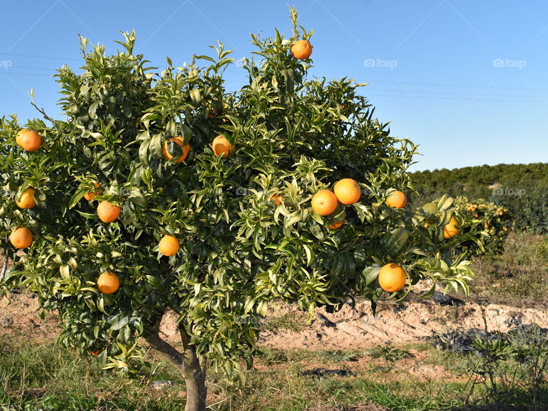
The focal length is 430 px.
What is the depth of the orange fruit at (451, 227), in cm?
237.1
